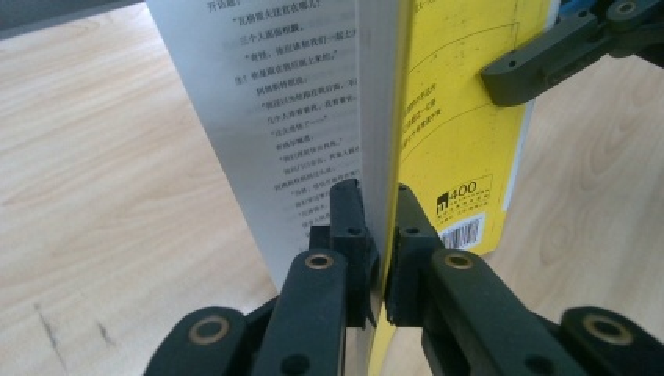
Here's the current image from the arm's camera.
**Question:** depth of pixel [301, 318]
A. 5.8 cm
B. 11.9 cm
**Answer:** A

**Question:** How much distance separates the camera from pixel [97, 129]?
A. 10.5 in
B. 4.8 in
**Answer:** A

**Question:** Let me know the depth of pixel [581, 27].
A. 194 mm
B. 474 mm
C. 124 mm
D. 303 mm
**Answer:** C

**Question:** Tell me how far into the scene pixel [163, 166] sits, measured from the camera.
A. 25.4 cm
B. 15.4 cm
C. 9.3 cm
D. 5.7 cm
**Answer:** A

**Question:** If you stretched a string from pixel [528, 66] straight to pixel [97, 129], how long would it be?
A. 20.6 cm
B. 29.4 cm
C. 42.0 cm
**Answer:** B

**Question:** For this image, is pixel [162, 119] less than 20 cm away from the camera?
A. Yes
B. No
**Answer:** B

